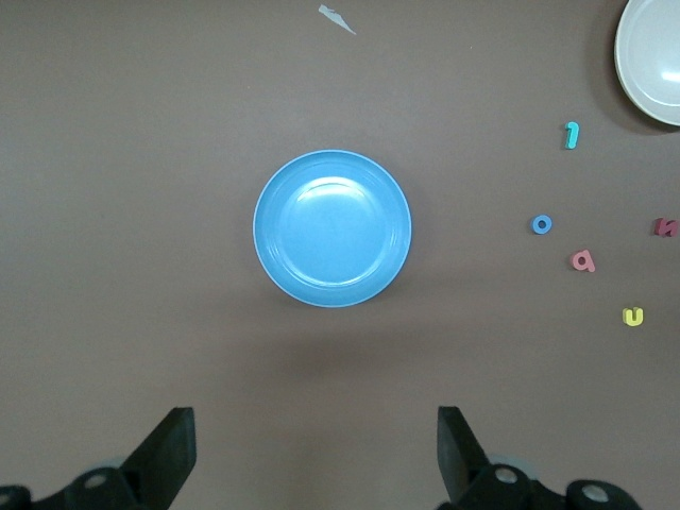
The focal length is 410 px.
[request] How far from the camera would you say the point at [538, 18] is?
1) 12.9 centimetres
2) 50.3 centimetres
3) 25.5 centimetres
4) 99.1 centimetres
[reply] 2
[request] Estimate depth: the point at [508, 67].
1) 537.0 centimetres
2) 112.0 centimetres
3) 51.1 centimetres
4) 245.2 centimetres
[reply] 3
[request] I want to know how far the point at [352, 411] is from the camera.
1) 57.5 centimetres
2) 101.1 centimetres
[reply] 1
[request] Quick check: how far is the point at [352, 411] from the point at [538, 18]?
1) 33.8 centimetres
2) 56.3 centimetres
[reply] 2
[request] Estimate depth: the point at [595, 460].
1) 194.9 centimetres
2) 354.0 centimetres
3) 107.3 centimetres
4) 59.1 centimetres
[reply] 4
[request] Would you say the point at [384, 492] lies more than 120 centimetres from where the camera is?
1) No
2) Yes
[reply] 1
